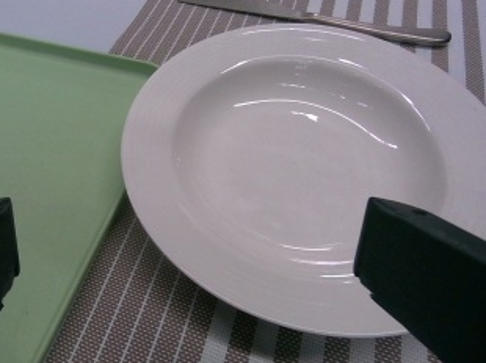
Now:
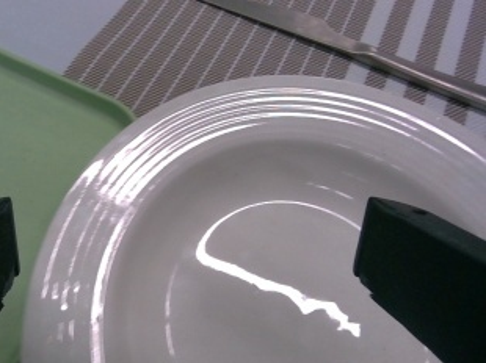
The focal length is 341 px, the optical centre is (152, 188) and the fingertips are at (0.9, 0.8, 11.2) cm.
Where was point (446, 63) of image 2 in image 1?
[367, 16]
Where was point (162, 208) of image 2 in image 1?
[190, 115]
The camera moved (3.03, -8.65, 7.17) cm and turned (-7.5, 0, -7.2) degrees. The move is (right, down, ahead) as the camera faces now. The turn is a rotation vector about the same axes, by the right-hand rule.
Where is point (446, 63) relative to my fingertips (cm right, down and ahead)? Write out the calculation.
In image 1: (367, 16)
Lens distortion: small
Corrected for the turn = (367, 16) rotated by (7.5, 0, 7.2) degrees = (407, -13)
Disparity in y = -13 - 63 = -76 px
Pixels from centre = -13 - 188 = -201 px
Depth = (focal length * move down - pixels from centre * move ahead) / disparity = (341 * (-8.65) - (-201) * 7.17) / (-76) = (-2949.65 - (-1441.17)) / (-76) = -1508.48 / (-76) = 19.8 cm
Right of the camera: about 17.2 cm
Down from the camera: about -7.4 cm
From the fingertips = (right, down, depth) - fingertips = (17.2, -7.4, 19.8) - (0.9, 0.8, 11.2) = (16.3, -8.2, 8.6) cm
Is that point where the fingertips would close? no
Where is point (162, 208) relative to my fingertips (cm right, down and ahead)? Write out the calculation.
In image 1: (190, 115)
Lens distortion: small
Corrected for the turn = (190, 115) rotated by (7.5, 0, 7.2) degrees = (203, 72)
Disparity in y = 72 - 208 = -136 px
Pixels from centre = 72 - 188 = -116 px
Depth = (focal length * move down - pixels from centre * move ahead) / disparity = (341 * (-8.65) - (-116) * 7.17) / (-136) = (-2949.65 - (-831.72)) / (-136) = -2117.93 / (-136) = 15.6 cm
Right of the camera = (x - centre x) * depth / focal length = (162 - 152) * 15.6 / 341 = 0.5 cm
Down from the camera = (y - centre y) * depth / focal length = (208 - 188) * 15.6 / 341 = 0.9 cm
From the fingertips = (right, down, depth) - fingertips = (0.5, 0.9, 15.6) - (0.9, 0.8, 11.2) = (-0.4, 0.1, 4.4) cm
Is that point where the fingertips would close? no
